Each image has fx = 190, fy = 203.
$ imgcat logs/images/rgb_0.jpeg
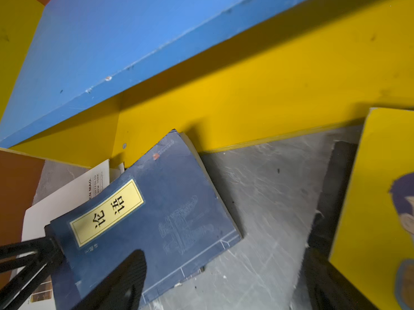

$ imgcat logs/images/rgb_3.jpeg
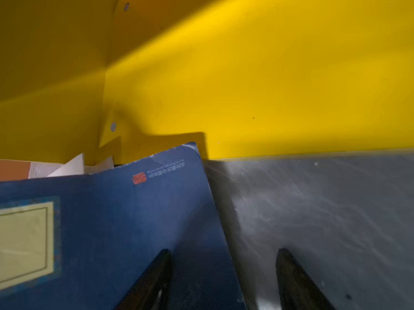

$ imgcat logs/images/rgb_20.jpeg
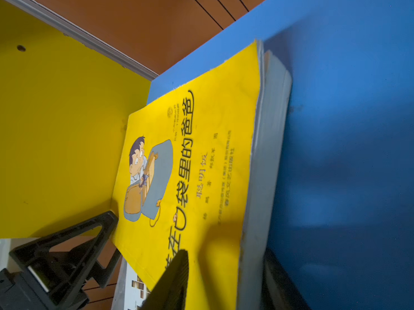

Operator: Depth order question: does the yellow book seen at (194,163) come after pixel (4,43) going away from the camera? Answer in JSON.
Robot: {"value": false}
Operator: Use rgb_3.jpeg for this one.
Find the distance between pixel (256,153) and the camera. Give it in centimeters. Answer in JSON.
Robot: {"value_cm": 10.2}
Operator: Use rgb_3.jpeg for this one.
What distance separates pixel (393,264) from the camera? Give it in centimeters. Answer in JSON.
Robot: {"value_cm": 6.9}
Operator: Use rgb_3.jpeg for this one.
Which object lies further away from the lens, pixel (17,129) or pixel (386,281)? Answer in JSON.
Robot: {"value": "pixel (17,129)"}
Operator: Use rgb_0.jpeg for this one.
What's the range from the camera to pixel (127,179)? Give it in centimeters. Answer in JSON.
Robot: {"value_cm": 24.0}
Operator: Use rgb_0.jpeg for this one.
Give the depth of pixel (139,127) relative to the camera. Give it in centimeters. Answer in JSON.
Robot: {"value_cm": 31.6}
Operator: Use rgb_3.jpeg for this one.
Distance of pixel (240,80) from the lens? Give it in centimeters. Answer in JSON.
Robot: {"value_cm": 11.1}
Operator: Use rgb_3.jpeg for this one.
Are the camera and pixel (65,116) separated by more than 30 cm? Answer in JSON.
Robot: {"value": false}
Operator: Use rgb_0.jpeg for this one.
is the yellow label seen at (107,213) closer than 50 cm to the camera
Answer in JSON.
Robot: {"value": true}
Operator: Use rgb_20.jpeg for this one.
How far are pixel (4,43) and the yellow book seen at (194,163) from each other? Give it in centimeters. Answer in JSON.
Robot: {"value_cm": 21.7}
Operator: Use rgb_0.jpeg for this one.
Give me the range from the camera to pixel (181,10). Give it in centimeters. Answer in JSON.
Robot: {"value_cm": 9.2}
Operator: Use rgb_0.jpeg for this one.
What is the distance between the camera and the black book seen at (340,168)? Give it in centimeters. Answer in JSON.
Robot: {"value_cm": 13.9}
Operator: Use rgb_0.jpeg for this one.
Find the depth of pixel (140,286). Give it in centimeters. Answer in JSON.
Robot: {"value_cm": 9.5}
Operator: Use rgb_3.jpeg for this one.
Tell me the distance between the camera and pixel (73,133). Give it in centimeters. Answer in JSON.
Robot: {"value_cm": 19.9}
